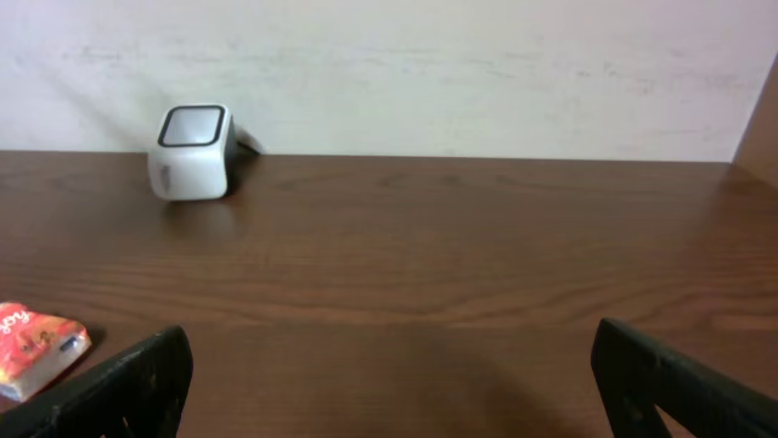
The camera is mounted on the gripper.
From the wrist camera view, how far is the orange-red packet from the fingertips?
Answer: 28.0 centimetres.
